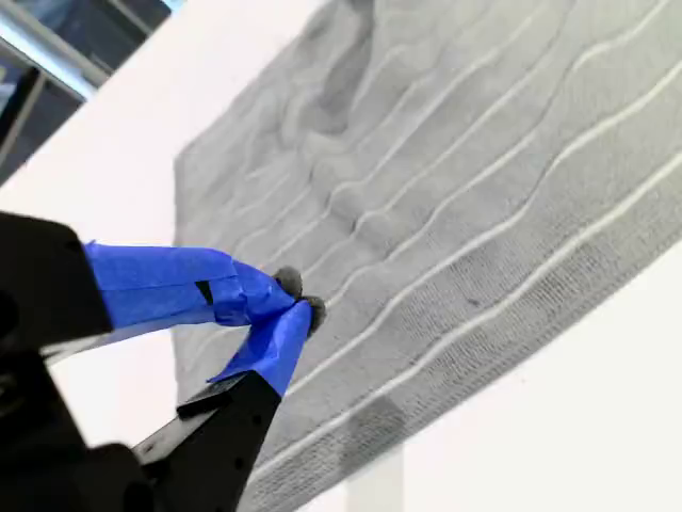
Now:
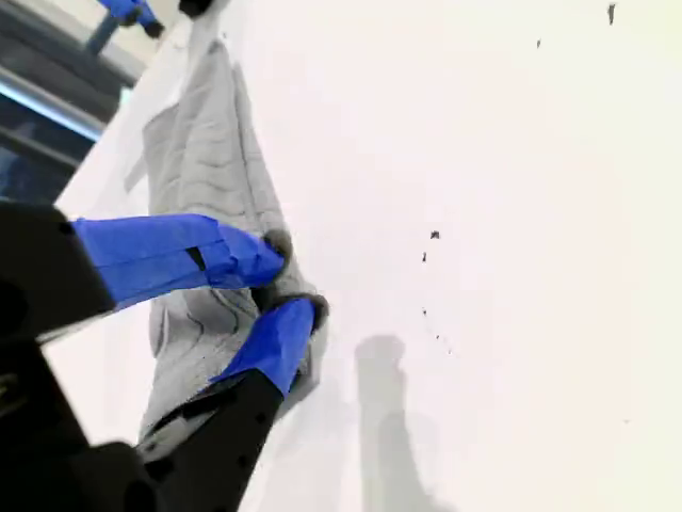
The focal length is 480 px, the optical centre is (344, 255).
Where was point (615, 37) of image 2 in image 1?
out of view
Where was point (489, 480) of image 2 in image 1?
out of view
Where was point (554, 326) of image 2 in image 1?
[660, 411]
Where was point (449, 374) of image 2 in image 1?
[528, 417]
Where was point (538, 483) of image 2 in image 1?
out of view
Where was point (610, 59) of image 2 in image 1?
out of view
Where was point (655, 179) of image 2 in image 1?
out of view
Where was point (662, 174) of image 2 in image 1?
out of view
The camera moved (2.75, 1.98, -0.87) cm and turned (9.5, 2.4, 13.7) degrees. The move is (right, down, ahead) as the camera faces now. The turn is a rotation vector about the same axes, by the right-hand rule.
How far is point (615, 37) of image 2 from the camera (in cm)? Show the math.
Same point in image 1: out of view, so can't triangulate
Depth ≈ 13.8 cm
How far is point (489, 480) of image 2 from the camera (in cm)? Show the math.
Same point in image 1: out of view, so can't triangulate
Depth ≈ 11.9 cm
